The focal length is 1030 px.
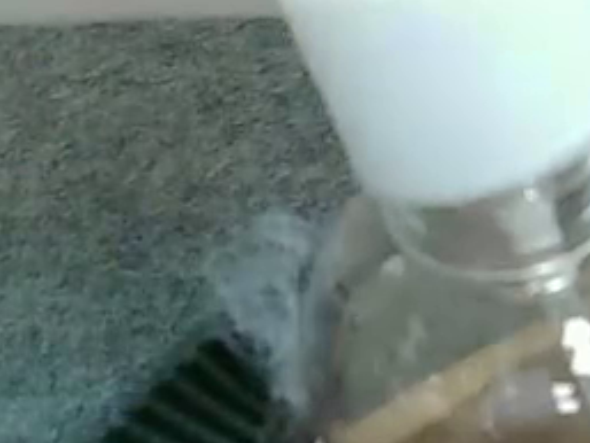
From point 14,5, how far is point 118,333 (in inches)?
5.25

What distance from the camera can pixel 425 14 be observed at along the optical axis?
0.210 feet

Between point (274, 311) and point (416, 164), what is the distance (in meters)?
0.041

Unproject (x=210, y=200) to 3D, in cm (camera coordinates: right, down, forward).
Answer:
(-1.9, -0.5, 23.7)

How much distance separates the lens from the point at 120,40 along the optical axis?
0.947 ft

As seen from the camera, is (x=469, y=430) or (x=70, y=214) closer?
(x=469, y=430)

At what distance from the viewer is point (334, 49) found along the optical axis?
6.9cm

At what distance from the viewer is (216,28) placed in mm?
282

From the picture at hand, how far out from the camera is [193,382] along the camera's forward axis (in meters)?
0.103

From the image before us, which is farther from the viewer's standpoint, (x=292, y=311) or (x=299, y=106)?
(x=299, y=106)

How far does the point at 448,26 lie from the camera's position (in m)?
0.064

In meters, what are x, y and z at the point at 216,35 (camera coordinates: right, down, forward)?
(-0.021, -0.050, 0.280)

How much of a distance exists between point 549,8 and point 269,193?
17.2 centimetres

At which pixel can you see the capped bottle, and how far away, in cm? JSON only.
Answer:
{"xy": [529, 363], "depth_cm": 9.2}

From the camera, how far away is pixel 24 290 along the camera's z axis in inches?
9.15

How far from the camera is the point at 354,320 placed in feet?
0.332

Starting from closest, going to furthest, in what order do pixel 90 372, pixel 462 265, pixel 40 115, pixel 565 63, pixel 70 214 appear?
pixel 565 63 < pixel 462 265 < pixel 90 372 < pixel 70 214 < pixel 40 115
